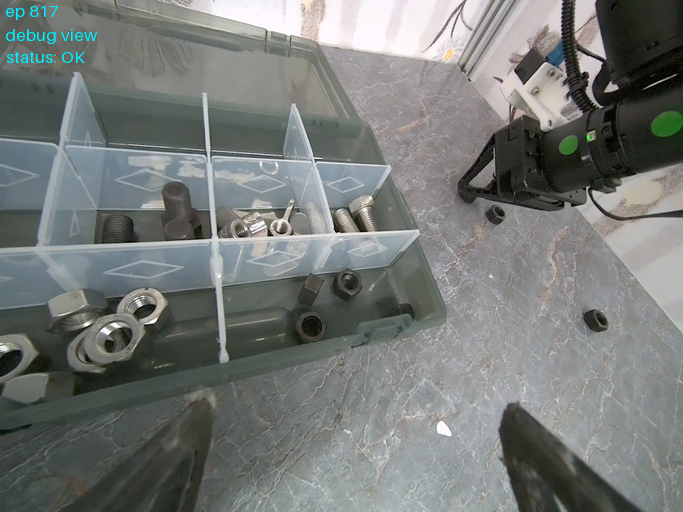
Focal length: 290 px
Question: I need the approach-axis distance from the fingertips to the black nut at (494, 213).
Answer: Around 277 mm

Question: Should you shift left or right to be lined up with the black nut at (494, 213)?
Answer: Right

